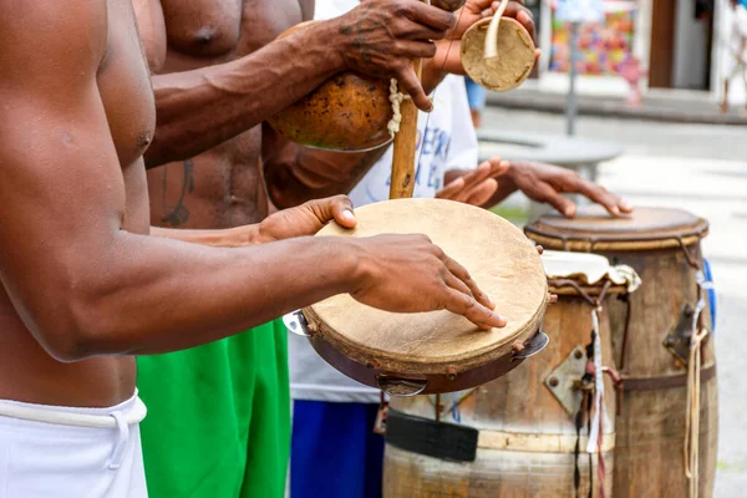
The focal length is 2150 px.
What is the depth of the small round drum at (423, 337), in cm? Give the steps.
Edge pixels: (282, 317), (543, 316)
True size: about 39.2 cm
Size in the image = sqrt((543 - 282)^2 + (317 - 316)^2) = 261 px
Depth = focal length * true size / size in the image = 2150 * 39.2 / 261 = 322.9 cm
